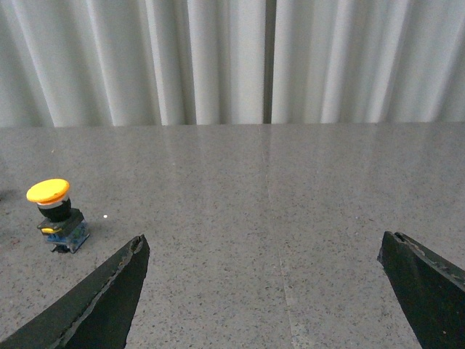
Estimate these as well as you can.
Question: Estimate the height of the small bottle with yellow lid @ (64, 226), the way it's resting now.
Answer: Around 3.1 inches.

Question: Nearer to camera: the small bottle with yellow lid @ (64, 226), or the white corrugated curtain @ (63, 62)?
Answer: The small bottle with yellow lid.

